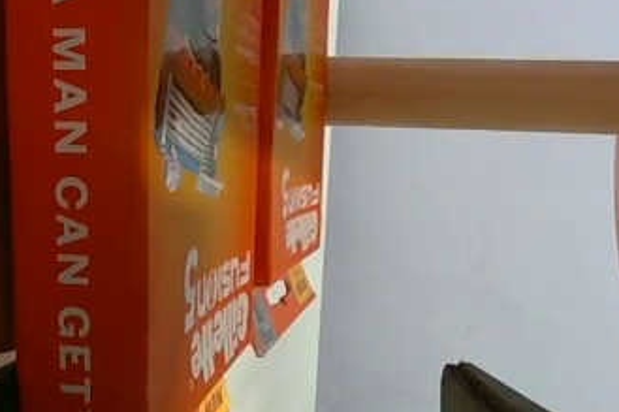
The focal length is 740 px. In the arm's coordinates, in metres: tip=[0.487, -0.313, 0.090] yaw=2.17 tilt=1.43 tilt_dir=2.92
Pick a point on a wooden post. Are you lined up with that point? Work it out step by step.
Wooden post: at (452, 93)
Where the gripper would land if lowered vertically: (245, 373)
Gap right in the image ≈ 0.179 m
Gap up in the image ≈ 0.075 m
Image right, in the arm's axes = (cos(yaw), sin(yaw)) = (cos(2.17), sin(2.17)) = (-0.564, 0.826)
Image up, in the arm's axes = (-sin(yaw), cos(yaw)) = (-0.826, -0.564)
Move = gap right × image right + gap up × image up = 0.179 × (-0.564, 0.826) + 0.075 × (-0.826, -0.564) = (-0.163, 0.106) m
New position = tip + move = (0.487, -0.313) + (-0.163, 0.106) = (0.324, -0.207) m
Distance to move = √((-0.163)² + 0.106²) = 0.194 m
Lined up (within 0.02 m)? 0.194 ≥ 0.02, so no
